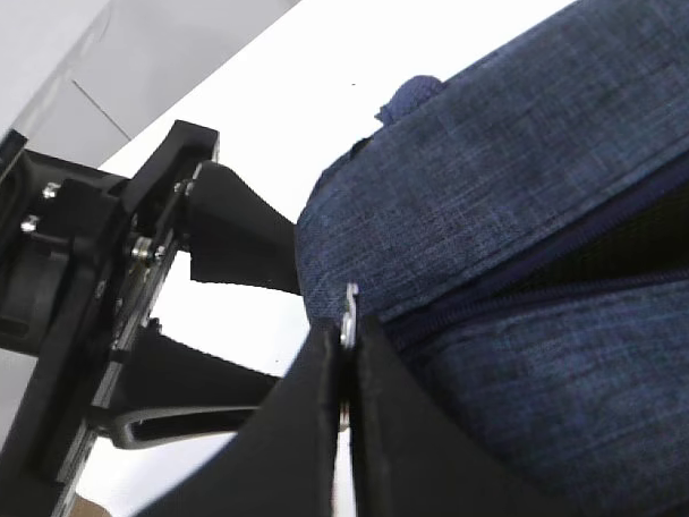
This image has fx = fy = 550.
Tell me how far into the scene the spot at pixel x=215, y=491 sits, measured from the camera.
6.5 cm

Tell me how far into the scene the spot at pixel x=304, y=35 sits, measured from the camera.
68.6 cm

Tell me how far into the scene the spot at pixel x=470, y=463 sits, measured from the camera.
7.0 cm

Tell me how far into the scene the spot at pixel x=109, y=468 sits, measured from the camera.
39.3 cm

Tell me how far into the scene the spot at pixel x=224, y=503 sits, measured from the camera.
6.2 cm

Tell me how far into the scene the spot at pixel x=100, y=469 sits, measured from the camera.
39.6 cm

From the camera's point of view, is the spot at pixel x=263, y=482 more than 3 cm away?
yes

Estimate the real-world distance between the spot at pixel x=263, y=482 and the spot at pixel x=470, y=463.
2.5 cm

